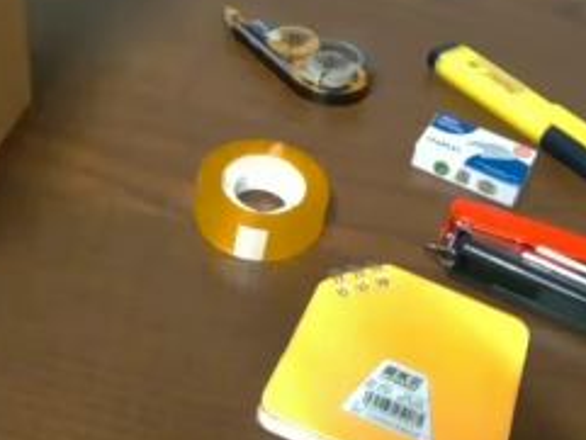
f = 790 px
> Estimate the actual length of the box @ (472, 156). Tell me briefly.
About 5.1 centimeters, I think.
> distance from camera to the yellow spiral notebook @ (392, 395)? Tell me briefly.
26.5 centimeters from the camera.
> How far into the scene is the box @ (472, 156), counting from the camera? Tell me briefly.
That's 36.7 centimeters.
